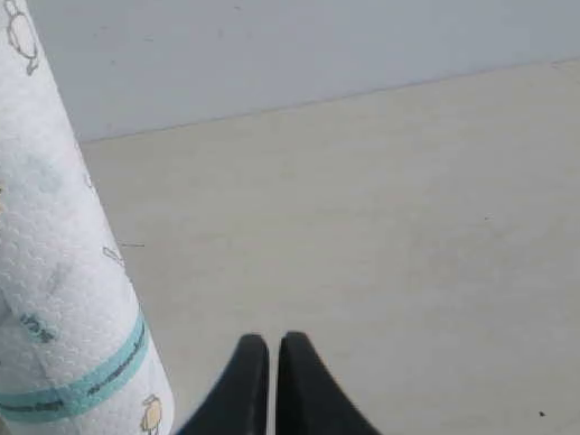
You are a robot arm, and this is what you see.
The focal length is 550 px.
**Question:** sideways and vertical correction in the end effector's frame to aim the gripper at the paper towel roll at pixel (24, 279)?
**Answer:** 10.0 centimeters to the left, 2.7 centimeters down

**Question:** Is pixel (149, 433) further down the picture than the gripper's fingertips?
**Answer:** yes

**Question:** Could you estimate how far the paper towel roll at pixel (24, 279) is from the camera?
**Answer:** 22.4 centimeters

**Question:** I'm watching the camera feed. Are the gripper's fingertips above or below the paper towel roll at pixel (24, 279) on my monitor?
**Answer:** below

